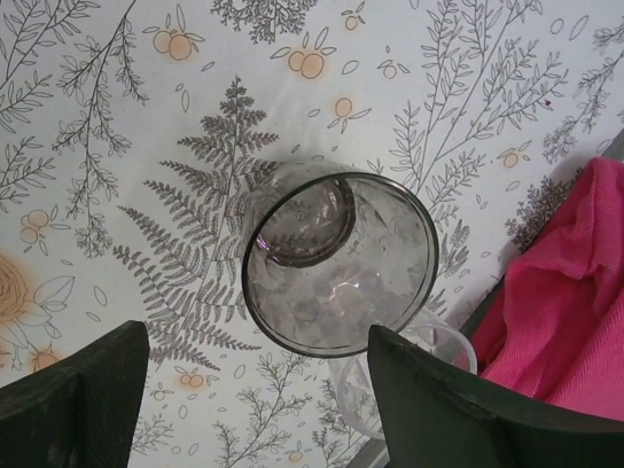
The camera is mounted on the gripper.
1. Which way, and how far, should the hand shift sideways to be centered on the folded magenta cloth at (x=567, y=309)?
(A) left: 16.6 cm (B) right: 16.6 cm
(B)
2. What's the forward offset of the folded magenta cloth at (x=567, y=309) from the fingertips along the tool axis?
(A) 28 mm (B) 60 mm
(B)
